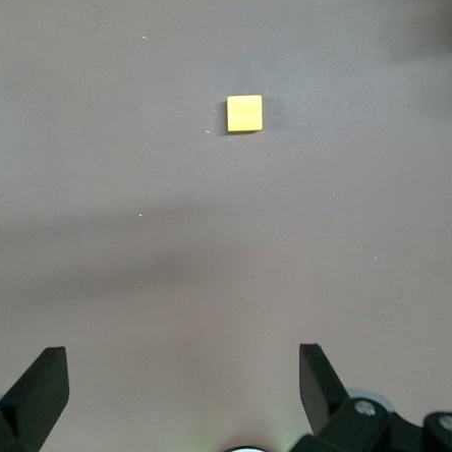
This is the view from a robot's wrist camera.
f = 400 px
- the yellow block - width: 5.1 centimetres.
